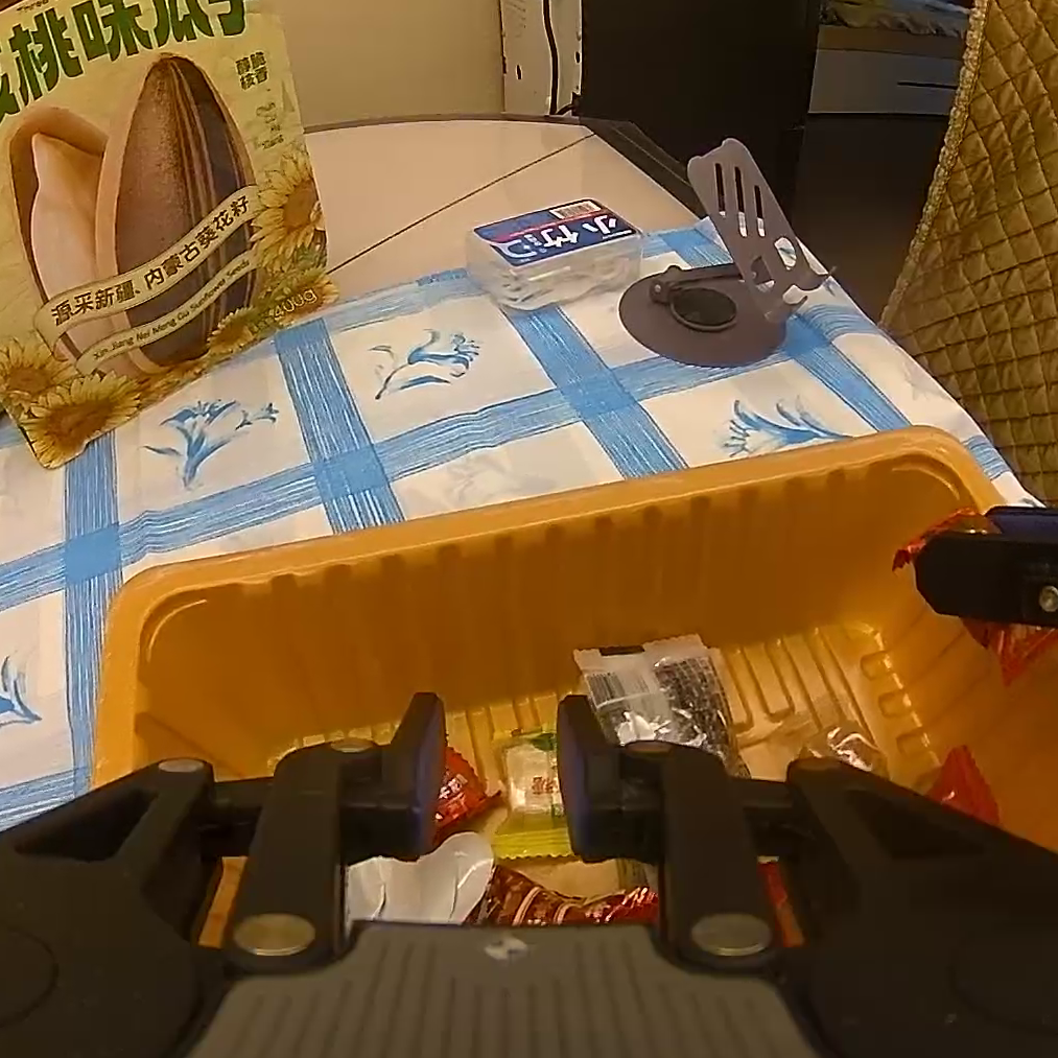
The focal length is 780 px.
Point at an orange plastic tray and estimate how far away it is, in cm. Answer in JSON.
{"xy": [524, 572], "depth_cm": 22.4}
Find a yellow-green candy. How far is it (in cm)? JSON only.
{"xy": [532, 797], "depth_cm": 21.9}
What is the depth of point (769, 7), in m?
0.669
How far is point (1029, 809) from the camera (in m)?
0.188
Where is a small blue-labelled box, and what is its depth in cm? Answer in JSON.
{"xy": [555, 247], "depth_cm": 38.6}
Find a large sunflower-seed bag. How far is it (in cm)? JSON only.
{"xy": [97, 165], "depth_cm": 27.3}
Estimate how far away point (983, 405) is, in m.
0.700
